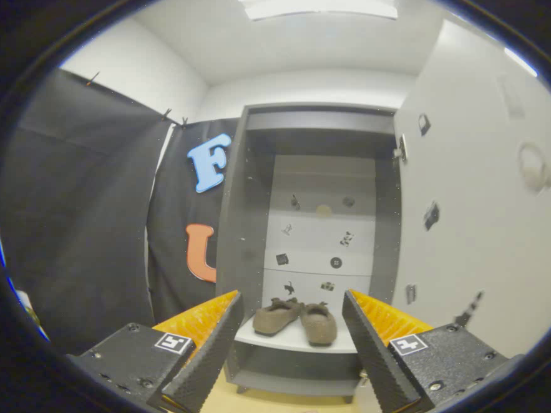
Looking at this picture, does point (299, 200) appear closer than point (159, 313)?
Yes

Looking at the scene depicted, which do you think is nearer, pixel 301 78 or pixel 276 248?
pixel 276 248

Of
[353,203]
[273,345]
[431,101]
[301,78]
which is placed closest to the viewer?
[431,101]

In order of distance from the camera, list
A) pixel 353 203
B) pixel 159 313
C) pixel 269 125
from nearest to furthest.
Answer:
pixel 269 125
pixel 353 203
pixel 159 313

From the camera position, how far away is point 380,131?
0.39m

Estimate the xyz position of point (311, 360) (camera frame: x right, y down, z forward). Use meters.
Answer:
(0.101, 0.547, 0.454)

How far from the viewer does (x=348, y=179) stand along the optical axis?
0.64 m

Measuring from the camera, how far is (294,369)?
0.41 metres

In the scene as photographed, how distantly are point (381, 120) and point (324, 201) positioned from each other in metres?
0.34

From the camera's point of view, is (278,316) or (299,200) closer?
(278,316)

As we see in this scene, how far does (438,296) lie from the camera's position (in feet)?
0.55

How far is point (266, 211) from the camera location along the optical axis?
63.6 cm

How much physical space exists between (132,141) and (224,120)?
1.852 feet

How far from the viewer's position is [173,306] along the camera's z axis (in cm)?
84.2

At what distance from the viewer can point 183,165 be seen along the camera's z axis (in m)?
1.07

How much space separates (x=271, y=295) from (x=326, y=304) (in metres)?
0.18

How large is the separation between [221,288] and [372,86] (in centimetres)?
201.3

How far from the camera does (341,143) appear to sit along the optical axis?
1.680 feet

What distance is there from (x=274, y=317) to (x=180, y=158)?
1.08m

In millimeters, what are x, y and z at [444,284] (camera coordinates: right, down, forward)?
(201, 104, 164)

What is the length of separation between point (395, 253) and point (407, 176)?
18.4 centimetres

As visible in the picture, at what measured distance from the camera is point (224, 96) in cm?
182.2

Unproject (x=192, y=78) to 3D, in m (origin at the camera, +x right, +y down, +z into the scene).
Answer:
(-0.932, -1.606, 1.663)
